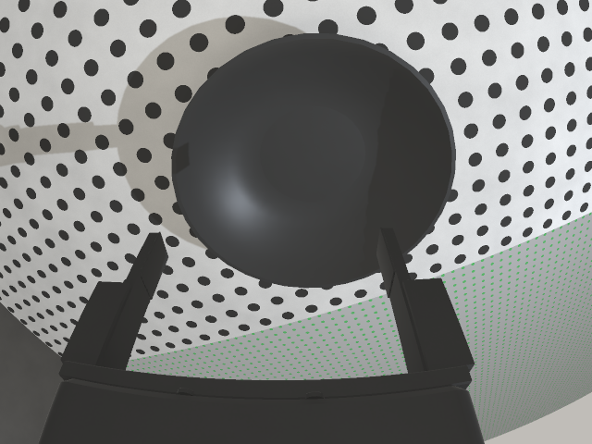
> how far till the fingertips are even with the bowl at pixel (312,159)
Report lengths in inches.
~4.5 in
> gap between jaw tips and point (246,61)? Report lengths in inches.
~4.0 in
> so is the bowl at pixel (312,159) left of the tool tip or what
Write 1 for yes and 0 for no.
0
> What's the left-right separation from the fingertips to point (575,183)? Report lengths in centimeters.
Right: 29.1 cm
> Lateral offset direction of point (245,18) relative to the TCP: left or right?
Left
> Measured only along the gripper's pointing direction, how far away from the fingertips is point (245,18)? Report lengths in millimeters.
~116 mm
